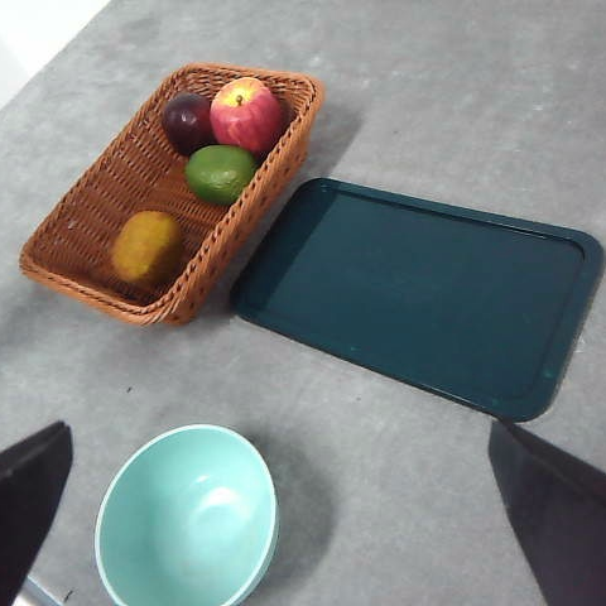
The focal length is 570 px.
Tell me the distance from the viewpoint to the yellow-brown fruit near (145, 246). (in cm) Roughly 50 centimetres from the viewpoint.
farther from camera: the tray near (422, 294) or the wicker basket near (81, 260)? The farther one is the wicker basket.
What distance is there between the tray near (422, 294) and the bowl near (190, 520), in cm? Around 24 centimetres, point to point.
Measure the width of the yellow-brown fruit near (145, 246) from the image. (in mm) Close to 57 millimetres.
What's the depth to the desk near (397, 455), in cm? It's about 39 centimetres away.
